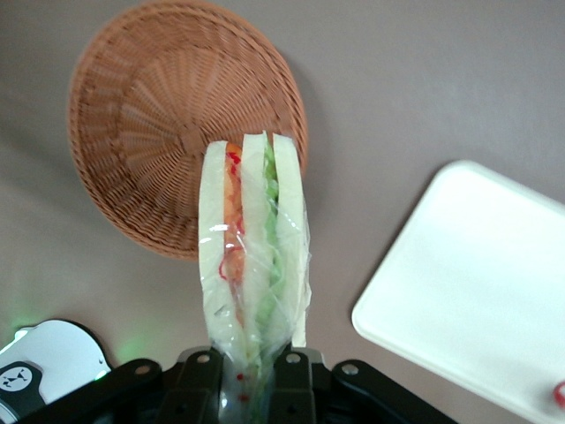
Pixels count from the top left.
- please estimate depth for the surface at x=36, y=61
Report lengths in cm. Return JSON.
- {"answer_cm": 45.8}
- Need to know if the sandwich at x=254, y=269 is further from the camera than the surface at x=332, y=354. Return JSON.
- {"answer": false}
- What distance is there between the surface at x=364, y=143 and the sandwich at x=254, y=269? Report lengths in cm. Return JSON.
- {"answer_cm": 32.4}
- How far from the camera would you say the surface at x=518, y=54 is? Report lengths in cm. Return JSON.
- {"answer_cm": 36.3}
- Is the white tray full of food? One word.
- No
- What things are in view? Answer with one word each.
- Basket, sandwich, tray, gripper, table
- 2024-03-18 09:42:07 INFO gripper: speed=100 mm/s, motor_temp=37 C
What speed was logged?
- The logged speed was 100 mm/s.
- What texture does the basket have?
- A woven wicker texture
